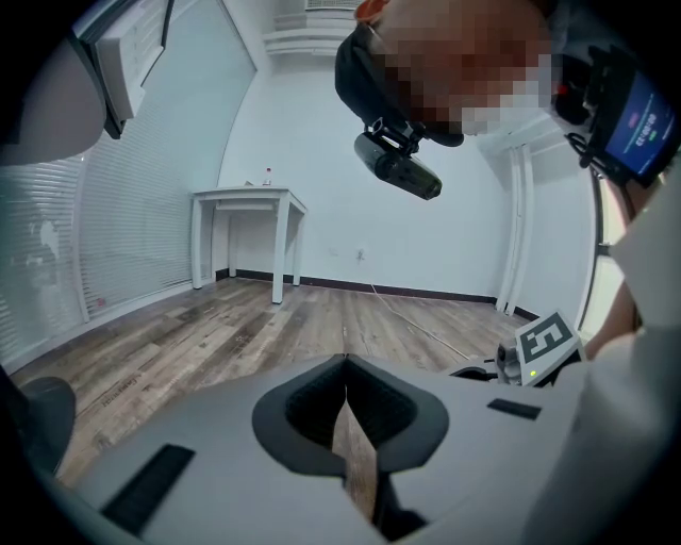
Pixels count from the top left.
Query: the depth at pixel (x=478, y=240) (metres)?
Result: 1.57 m.
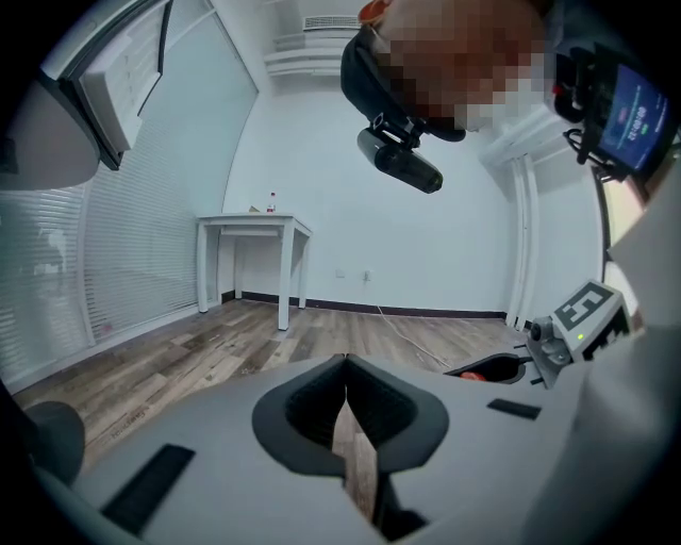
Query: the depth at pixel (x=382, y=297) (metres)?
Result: 1.55 m.
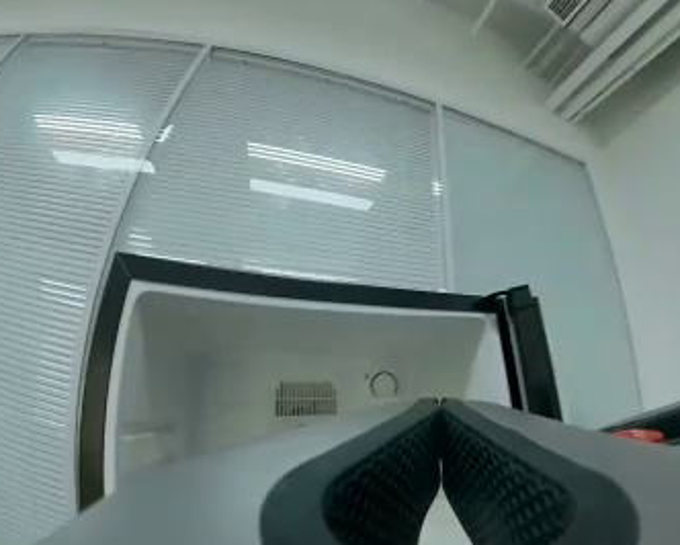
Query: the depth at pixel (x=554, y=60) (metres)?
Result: 1.56 m.
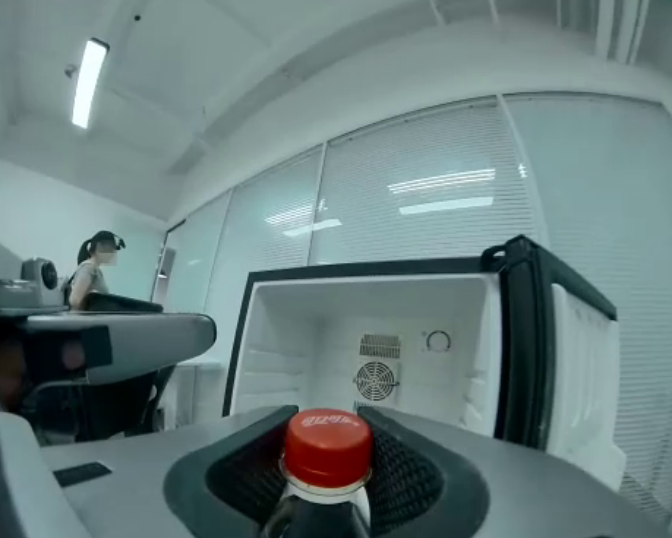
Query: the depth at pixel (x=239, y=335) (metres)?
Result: 0.35 m.
